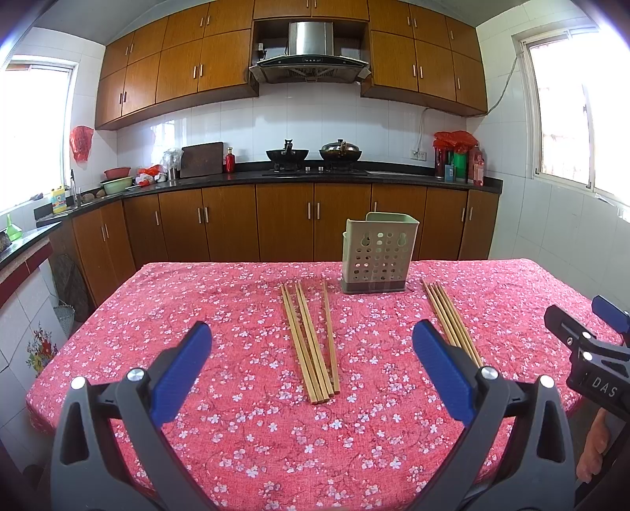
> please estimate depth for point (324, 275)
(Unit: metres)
About 0.522 m
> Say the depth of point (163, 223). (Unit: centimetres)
About 156.9 cm
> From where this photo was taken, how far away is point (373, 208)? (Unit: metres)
About 1.607 m
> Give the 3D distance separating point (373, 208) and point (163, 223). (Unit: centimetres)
About 154.6 cm
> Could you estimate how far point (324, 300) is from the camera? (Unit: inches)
About 17.0 in
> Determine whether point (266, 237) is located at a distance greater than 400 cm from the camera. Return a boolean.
False
